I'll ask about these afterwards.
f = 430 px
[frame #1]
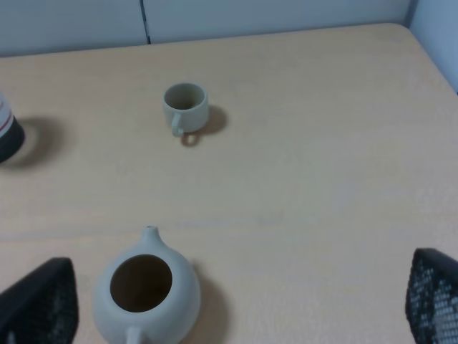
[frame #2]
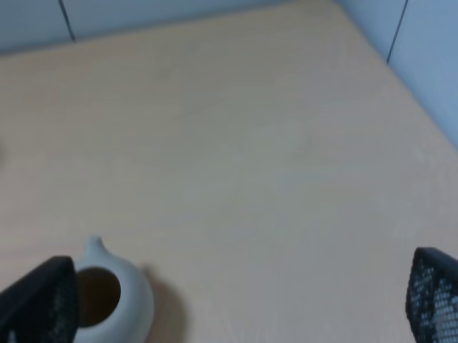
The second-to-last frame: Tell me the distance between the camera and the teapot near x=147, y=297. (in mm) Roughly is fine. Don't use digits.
three hundred eighty-six millimetres

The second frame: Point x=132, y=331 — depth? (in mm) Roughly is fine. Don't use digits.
three hundred twenty-nine millimetres

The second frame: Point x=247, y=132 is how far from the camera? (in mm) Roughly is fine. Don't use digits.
five hundred twenty-three millimetres

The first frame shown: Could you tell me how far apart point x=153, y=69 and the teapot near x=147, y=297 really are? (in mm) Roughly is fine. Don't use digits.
three hundred fifty-one millimetres

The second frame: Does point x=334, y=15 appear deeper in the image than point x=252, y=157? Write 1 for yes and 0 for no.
1

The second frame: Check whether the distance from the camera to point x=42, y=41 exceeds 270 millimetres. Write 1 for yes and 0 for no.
1

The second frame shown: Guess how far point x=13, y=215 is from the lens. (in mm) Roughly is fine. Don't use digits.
four hundred fifty-three millimetres

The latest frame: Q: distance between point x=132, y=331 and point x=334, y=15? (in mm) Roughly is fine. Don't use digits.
five hundred forty-nine millimetres

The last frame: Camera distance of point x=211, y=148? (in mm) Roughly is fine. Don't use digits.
five hundred eight millimetres

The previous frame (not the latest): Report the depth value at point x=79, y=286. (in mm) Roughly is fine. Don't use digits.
four hundred eight millimetres

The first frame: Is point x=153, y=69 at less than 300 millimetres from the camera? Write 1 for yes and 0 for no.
0

